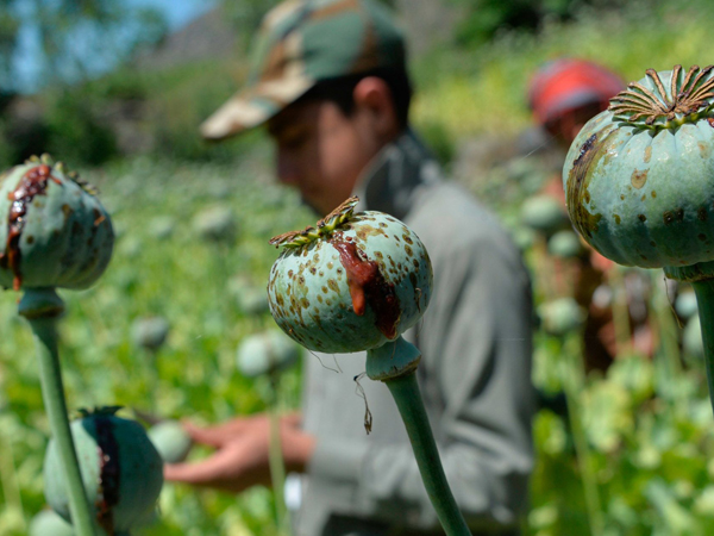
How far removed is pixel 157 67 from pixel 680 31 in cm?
1796

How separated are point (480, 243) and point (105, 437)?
2.51 feet

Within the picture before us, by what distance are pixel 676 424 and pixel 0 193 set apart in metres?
1.32

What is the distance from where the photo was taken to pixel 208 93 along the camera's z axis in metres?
11.6

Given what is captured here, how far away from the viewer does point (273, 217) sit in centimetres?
330

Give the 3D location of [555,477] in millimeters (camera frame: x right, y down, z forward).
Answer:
(376, 396, 1450)

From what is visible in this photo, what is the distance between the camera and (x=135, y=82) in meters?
15.0

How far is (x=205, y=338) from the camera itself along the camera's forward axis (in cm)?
201

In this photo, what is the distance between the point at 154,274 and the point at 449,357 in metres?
2.22

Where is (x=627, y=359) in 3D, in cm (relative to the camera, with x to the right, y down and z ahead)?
(60, 20, 169)

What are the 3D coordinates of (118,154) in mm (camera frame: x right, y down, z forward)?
(-3710, -1768, 11930)

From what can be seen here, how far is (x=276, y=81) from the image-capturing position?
1211mm

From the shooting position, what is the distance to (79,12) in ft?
48.2

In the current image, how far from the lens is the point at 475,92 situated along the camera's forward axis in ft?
23.8

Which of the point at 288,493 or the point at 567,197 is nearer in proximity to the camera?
the point at 567,197

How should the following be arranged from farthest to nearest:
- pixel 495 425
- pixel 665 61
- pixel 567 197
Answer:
pixel 665 61 > pixel 495 425 > pixel 567 197

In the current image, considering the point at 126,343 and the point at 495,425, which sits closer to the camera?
the point at 495,425

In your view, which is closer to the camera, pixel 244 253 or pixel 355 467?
pixel 355 467

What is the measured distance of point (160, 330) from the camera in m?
1.43

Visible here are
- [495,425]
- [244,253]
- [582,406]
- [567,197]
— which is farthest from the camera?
[244,253]

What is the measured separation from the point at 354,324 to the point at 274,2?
13.2 m

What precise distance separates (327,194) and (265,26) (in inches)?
14.6

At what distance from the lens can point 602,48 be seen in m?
5.50
